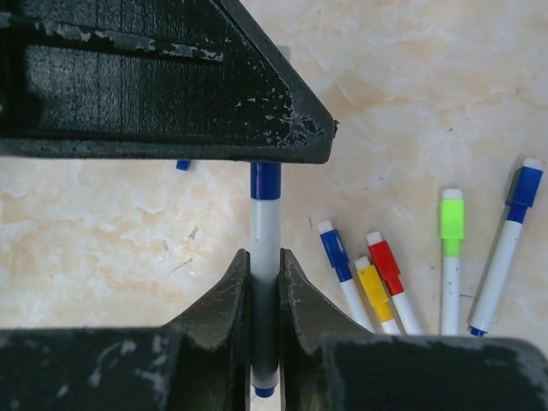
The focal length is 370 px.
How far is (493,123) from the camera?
234 mm

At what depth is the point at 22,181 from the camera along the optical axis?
13.52 inches

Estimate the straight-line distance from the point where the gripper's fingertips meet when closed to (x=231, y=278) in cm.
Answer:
4.1

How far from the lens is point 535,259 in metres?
0.216

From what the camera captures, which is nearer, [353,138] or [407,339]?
[407,339]

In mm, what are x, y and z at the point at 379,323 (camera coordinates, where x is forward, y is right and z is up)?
(232, 67, -75)

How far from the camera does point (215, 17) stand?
0.082 m

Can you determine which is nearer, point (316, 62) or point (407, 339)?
point (407, 339)

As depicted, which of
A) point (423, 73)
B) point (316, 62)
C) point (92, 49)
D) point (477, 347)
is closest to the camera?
point (477, 347)

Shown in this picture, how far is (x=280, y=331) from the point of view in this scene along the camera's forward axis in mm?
72

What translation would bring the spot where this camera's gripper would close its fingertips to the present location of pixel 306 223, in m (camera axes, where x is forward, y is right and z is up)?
(0.110, 0.025, 0.009)

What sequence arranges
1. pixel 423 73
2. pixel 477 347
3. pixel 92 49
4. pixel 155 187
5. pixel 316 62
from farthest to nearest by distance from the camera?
pixel 155 187
pixel 316 62
pixel 423 73
pixel 92 49
pixel 477 347

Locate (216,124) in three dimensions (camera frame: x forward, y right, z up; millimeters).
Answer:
(86, -13, 19)

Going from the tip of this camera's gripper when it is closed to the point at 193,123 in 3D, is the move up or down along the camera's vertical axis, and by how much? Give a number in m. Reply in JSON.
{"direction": "up", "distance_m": 0.040}

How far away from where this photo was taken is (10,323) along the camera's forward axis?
12.69 inches

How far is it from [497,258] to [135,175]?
26.9 centimetres

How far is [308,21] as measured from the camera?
0.283 m

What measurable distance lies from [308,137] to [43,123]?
5.8 cm

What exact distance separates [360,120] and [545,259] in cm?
14.3

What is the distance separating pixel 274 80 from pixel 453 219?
0.579 feet

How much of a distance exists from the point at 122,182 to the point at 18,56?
0.823ft

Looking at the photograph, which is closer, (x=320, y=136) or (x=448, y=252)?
(x=320, y=136)

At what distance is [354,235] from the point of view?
24.9cm

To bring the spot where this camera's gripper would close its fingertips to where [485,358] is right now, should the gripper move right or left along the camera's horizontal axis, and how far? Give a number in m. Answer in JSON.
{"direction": "right", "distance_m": 0.021}

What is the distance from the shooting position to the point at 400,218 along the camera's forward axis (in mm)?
242

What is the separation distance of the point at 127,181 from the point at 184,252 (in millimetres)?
82

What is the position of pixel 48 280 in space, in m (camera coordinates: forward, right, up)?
(0.318, -0.194, -0.064)
